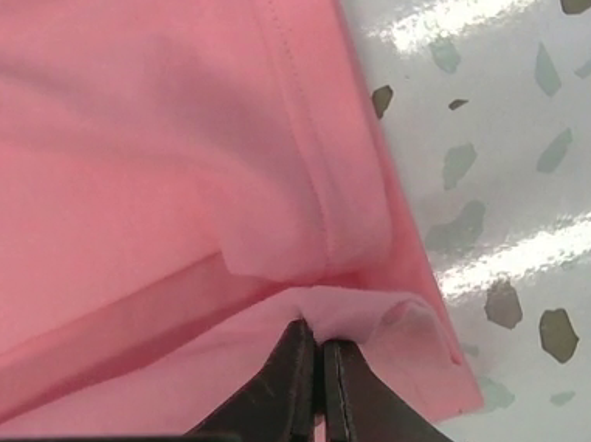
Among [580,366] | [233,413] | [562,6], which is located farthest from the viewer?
[580,366]

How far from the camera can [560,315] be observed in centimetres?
20.0

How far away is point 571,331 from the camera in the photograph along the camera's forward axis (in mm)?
201

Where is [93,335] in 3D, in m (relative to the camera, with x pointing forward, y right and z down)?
(0.214, -0.070, 0.040)

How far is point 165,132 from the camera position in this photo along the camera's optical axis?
7.33 inches

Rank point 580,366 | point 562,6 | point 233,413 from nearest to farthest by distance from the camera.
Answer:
point 233,413
point 562,6
point 580,366

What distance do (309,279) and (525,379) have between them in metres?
0.085

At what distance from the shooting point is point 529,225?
0.195 m

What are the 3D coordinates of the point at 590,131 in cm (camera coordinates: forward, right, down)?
(18.7, 9.2, -2.8)

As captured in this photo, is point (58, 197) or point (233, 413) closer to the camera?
point (233, 413)

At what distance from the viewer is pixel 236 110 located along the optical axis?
0.620ft

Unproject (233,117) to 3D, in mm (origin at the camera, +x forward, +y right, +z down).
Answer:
(189, -19, -31)

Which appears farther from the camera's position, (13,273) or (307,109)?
(13,273)

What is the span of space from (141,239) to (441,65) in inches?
4.35

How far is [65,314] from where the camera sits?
0.697 feet

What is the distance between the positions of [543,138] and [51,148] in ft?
0.508

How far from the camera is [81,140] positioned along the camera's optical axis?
19.3 centimetres

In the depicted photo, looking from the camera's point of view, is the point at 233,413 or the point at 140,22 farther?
the point at 140,22

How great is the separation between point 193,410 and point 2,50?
0.417 ft

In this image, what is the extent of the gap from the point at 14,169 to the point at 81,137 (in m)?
0.030

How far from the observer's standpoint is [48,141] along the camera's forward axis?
0.197 meters

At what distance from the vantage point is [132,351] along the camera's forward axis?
213 mm

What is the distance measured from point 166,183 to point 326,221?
0.053m
